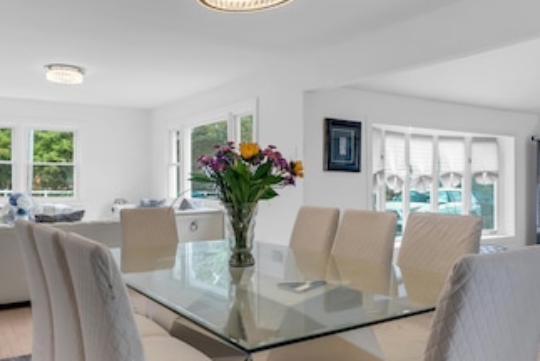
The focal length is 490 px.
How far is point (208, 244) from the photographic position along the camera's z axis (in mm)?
3432

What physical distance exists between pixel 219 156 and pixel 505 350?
1532 mm

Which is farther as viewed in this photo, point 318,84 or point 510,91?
point 510,91

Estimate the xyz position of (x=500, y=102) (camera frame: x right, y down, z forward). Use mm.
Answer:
(3011, -1015, 6442)

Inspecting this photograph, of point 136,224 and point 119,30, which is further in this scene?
point 119,30

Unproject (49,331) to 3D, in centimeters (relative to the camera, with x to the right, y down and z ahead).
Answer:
(-79, 54, 171)

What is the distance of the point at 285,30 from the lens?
4300mm

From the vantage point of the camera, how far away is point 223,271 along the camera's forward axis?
2.38 m

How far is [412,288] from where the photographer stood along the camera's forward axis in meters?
1.97

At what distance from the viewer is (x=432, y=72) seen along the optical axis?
5.44m

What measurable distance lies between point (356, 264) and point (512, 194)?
513 centimetres

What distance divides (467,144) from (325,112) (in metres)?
2.63

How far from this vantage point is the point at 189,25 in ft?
13.5

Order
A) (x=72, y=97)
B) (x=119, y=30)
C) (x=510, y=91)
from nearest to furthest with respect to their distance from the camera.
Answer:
(x=119, y=30)
(x=510, y=91)
(x=72, y=97)

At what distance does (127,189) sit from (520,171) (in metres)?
6.32

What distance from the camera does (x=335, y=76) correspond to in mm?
4674

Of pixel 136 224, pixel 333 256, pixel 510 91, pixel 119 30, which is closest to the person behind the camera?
pixel 333 256

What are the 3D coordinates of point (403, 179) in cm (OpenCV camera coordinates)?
(170, -1, 625)

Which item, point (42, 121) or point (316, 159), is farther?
point (42, 121)

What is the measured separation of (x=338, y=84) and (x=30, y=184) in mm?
5598

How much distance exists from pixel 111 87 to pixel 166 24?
302 cm

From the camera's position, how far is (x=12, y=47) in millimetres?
4701

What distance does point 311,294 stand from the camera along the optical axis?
6.18 ft
